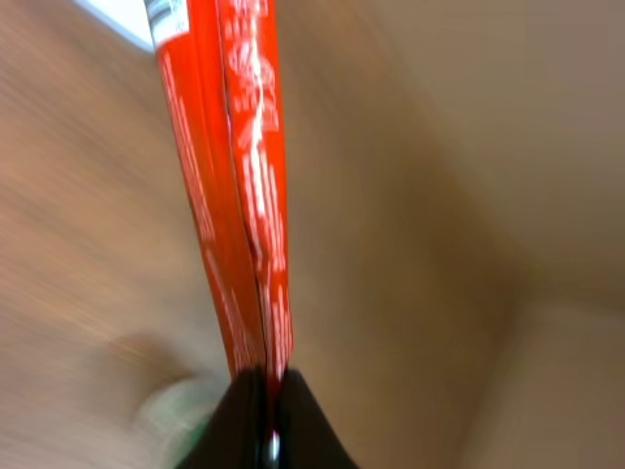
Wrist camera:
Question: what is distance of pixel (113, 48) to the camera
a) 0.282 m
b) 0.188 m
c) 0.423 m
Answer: a) 0.282 m

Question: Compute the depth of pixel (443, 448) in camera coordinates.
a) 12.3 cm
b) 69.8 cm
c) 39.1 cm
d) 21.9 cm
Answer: b) 69.8 cm

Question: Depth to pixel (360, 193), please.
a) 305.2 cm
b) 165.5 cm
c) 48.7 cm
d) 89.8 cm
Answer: c) 48.7 cm

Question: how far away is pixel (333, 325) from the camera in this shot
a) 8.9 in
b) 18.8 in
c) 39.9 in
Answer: b) 18.8 in

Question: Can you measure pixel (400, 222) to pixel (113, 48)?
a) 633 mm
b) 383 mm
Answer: b) 383 mm

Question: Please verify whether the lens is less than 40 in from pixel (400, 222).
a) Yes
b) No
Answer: a) Yes

